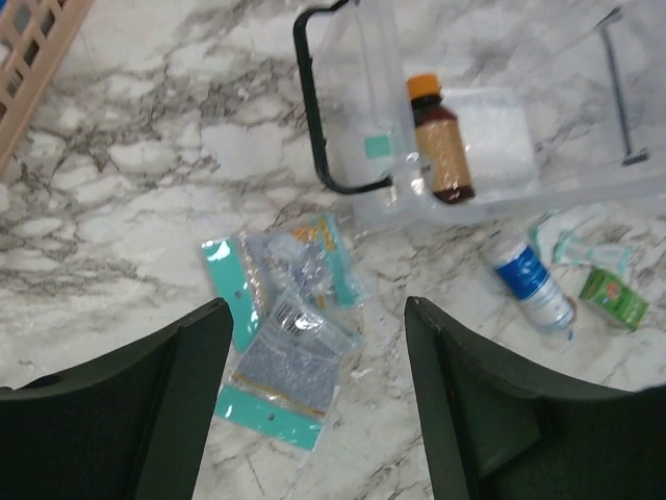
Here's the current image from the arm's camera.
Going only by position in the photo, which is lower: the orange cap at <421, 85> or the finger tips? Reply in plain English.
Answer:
The finger tips are lower in the photo.
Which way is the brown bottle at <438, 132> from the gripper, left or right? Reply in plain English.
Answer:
To grasp the brown bottle at <438, 132>, the jaws have to slide right.
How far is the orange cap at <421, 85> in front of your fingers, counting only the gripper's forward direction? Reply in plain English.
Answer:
Looking down the gripper's axis, the fingertips are behind the orange cap at <421, 85> by 0.209 m.
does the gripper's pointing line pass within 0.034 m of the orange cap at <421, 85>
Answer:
No
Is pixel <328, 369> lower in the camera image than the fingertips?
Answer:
Yes.
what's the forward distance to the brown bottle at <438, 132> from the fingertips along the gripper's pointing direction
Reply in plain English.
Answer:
In the gripper's forward direction, the gap from the tips to the brown bottle at <438, 132> measures 0.173 m.
